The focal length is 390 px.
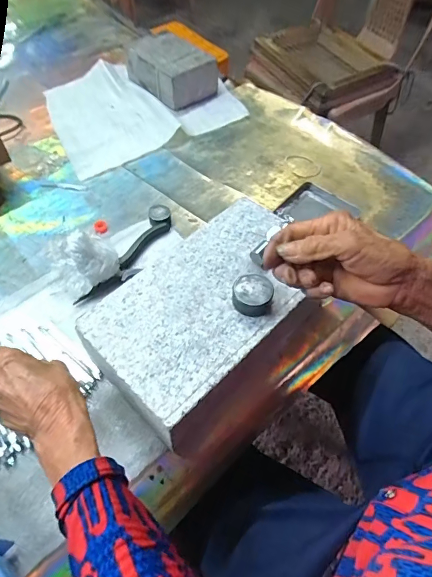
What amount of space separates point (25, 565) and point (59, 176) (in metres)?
0.514

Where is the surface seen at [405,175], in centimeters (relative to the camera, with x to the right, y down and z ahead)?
(29.3, -17.5, 59.9)

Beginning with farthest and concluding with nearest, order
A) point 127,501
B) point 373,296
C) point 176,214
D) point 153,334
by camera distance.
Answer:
point 176,214, point 153,334, point 373,296, point 127,501

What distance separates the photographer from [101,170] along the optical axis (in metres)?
0.638

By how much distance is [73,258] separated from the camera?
1.462 feet

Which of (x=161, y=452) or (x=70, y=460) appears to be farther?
(x=161, y=452)

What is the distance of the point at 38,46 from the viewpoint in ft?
3.041

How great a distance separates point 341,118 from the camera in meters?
1.129

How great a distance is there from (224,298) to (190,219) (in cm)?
21.1

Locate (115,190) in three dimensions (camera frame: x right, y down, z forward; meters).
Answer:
(-0.158, -0.154, 0.607)

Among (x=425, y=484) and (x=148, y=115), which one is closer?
(x=425, y=484)

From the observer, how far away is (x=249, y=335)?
0.361 meters

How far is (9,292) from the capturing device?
486 mm

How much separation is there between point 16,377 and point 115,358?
0.080m

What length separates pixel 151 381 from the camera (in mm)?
335

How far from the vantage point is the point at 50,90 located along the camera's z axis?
781 millimetres

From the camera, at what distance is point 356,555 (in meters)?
0.321

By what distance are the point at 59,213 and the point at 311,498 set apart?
0.500 metres

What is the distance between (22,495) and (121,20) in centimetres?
110.2

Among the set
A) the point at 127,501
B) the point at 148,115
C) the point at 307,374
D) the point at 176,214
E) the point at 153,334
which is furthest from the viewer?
the point at 148,115

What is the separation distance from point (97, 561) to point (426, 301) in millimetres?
294

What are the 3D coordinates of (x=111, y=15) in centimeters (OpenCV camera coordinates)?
(-27.9, -72.5, 103.0)

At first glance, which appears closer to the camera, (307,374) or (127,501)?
(127,501)
